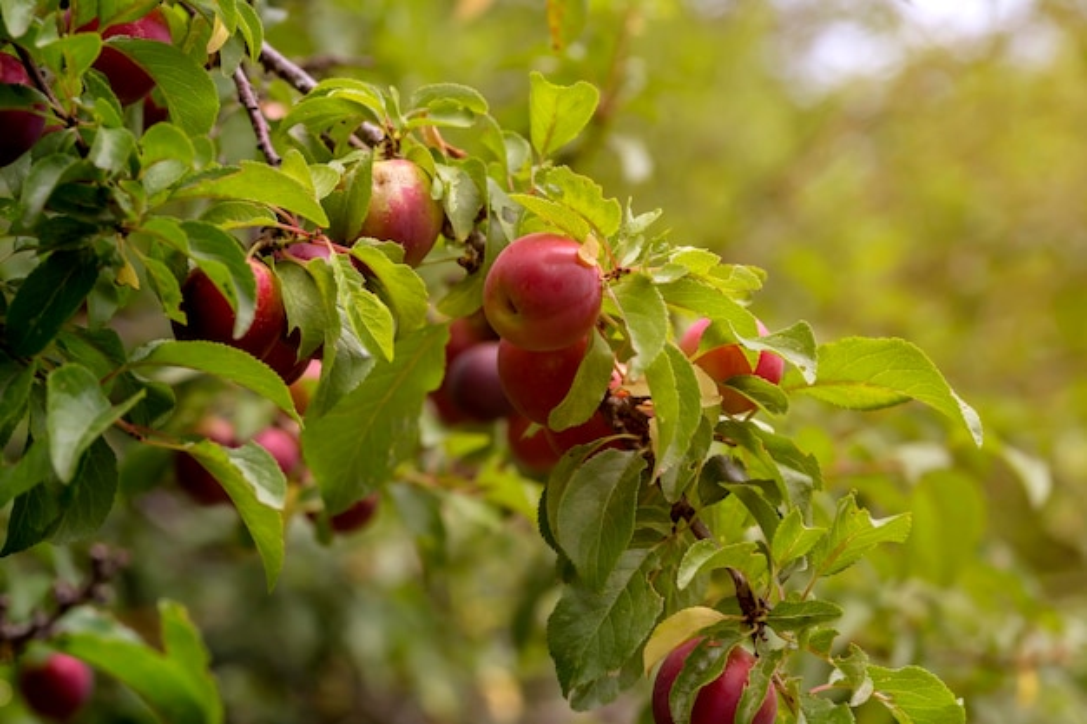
Say the depth of the plum tree branch at <735, 573>. Measure in m.
0.542

distance the green leaf at <375, 421> and the plum tree branch at <735, 573>
Measure in m.
0.145

Give me the depth of the small twig at <308, 85>. Measure in m.
0.609

